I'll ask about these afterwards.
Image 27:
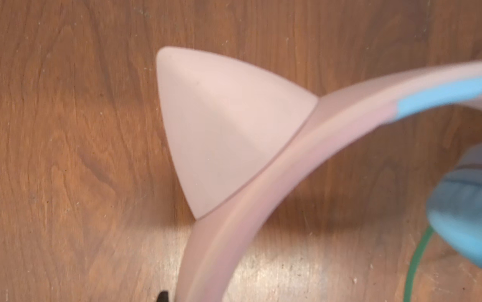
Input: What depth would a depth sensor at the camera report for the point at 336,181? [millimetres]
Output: 221
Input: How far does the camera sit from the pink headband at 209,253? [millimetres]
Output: 65
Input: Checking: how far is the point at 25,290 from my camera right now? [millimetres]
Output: 176
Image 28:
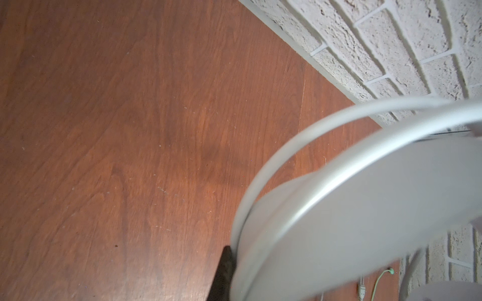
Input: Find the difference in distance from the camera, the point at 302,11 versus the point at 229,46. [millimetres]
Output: 50
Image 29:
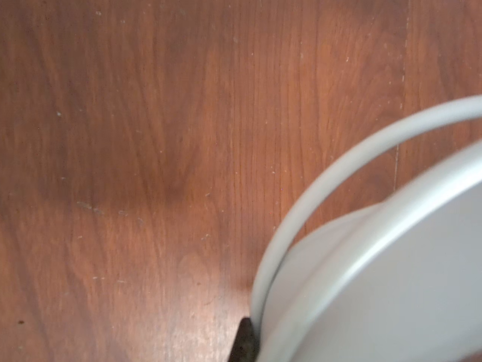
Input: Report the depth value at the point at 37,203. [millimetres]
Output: 132
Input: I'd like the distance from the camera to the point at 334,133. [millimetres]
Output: 171
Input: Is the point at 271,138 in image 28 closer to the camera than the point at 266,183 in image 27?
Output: No.
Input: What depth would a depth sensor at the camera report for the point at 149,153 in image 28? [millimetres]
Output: 177
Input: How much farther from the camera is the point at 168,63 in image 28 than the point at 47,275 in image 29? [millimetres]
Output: 54
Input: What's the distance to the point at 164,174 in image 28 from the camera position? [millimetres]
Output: 184
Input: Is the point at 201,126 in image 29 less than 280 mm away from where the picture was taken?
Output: Yes.
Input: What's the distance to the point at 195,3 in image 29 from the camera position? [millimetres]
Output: 144
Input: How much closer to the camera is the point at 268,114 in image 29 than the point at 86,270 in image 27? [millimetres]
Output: 26
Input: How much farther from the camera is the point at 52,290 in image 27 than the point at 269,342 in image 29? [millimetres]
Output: 121
